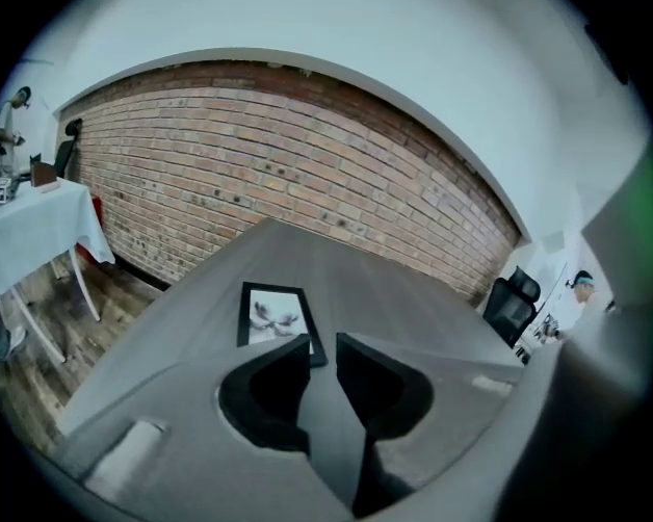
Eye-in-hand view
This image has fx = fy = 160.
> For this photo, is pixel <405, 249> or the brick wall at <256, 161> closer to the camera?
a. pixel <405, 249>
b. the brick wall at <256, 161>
b. the brick wall at <256, 161>
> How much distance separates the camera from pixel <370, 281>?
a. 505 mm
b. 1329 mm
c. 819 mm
a. 505 mm
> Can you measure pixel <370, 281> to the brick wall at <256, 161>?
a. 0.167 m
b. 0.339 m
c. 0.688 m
c. 0.688 m
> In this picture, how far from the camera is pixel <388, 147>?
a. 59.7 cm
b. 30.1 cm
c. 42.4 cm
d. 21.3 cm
a. 59.7 cm
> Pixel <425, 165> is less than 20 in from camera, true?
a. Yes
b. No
b. No
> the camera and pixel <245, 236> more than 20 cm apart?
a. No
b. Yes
b. Yes
